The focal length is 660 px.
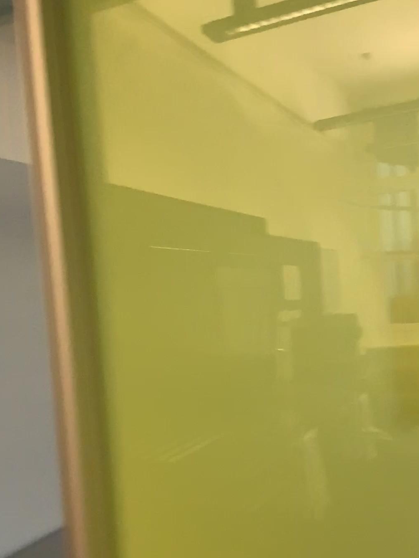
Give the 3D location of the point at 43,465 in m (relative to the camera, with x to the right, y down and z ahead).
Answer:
(-0.56, 0.63, 2.22)

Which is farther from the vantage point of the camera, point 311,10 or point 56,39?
point 56,39

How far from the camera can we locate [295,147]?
0.87 meters

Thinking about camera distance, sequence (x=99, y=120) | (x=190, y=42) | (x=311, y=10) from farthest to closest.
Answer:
(x=99, y=120) > (x=190, y=42) > (x=311, y=10)

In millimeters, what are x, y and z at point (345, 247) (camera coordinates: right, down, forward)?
(172, -39, 836)

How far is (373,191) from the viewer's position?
82 cm

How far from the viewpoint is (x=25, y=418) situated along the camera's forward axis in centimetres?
223

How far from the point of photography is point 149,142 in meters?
0.97

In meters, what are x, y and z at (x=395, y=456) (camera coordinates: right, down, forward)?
(0.23, 0.22, 0.81)

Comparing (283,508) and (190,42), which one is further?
(190,42)

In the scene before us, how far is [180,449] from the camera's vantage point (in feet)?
3.11

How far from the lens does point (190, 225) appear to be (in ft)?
3.08

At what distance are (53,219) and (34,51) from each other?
0.25 metres

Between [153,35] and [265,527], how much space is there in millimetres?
705

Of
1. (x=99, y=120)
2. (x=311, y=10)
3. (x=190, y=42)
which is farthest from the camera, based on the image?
(x=99, y=120)

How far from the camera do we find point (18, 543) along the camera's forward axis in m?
2.12

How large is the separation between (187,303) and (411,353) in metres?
0.32

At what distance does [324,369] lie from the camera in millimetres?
849

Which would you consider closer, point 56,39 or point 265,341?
point 265,341

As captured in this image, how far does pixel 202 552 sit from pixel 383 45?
0.72 metres

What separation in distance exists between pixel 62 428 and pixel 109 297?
21cm

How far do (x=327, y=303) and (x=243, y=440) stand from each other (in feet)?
0.74

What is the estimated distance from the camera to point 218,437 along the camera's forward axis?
0.92 m
